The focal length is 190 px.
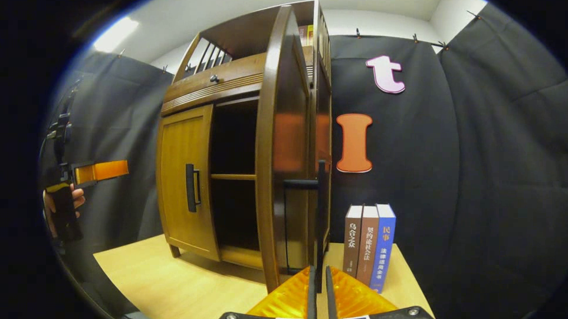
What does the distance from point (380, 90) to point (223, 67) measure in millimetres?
715

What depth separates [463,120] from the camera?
23.38 inches

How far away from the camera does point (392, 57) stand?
2.511 ft

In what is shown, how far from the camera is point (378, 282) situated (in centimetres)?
34.3

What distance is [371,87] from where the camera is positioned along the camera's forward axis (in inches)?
31.57

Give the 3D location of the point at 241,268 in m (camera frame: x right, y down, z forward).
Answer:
(-0.174, 0.442, 0.573)

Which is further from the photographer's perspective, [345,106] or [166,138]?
[345,106]

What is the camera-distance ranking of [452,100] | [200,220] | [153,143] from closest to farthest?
[200,220] < [452,100] < [153,143]

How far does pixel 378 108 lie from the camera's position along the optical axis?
78.6 centimetres

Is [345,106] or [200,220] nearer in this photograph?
[200,220]

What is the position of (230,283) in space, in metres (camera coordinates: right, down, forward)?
(-0.192, 0.439, 0.465)

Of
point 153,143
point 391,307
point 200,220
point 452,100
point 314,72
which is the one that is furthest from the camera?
point 153,143

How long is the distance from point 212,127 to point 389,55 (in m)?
0.98

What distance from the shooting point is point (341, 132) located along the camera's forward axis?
0.83 m

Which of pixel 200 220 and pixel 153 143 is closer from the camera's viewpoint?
pixel 200 220

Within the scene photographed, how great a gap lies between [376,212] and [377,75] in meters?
0.79

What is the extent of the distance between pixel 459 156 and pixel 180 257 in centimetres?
137.4

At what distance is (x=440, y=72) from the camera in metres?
0.66

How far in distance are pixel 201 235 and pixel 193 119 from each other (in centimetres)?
40.4

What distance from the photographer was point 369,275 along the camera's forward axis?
357 millimetres

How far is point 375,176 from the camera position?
77.2 centimetres

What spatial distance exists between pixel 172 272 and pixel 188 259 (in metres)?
0.13

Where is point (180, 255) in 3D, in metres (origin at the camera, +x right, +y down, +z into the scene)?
(-0.471, 0.439, 0.622)
